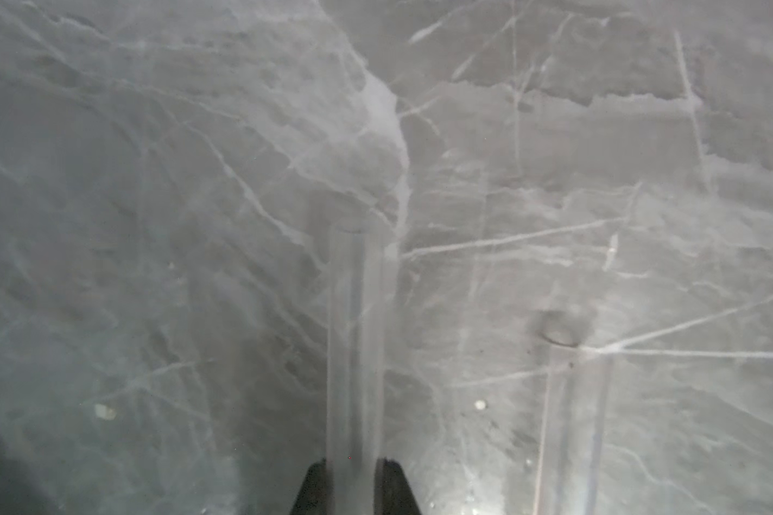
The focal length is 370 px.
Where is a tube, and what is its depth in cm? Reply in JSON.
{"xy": [575, 396], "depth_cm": 11.1}
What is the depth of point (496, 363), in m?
0.11
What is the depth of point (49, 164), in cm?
10.5
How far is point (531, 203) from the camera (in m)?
0.11
